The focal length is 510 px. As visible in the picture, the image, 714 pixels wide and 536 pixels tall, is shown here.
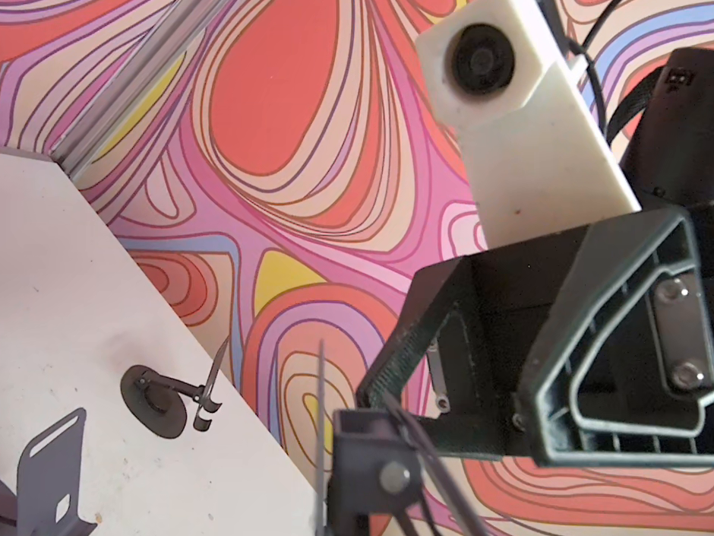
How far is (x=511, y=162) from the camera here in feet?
0.613

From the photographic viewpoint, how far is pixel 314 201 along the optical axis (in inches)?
28.00

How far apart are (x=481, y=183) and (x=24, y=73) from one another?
2.011 ft

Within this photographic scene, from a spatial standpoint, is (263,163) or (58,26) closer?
(58,26)

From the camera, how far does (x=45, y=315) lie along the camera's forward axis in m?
0.466

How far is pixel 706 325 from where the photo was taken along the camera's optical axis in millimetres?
145

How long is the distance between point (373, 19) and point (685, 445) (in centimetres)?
65.4

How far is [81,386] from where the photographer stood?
0.442 metres

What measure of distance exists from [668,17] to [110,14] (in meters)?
0.667

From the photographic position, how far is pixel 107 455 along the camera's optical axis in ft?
1.354

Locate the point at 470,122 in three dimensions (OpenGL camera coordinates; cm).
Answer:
(3.9, 4.7, -18.7)

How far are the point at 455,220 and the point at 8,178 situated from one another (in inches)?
21.45

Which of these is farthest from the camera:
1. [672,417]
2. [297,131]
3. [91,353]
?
[297,131]

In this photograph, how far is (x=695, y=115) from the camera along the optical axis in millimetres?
217

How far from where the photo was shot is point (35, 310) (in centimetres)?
45.9

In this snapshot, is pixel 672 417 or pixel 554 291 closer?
pixel 672 417

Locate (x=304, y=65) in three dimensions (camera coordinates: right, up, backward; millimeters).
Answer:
(-74, 253, -705)

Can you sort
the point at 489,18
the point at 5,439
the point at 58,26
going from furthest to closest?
1. the point at 58,26
2. the point at 5,439
3. the point at 489,18

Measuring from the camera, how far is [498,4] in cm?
16.9

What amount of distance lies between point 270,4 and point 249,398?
1.694 feet

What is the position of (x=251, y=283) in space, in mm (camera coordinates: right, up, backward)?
(-155, -22, -729)

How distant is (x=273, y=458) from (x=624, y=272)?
584 mm

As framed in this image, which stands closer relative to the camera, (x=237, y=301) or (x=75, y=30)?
(x=75, y=30)
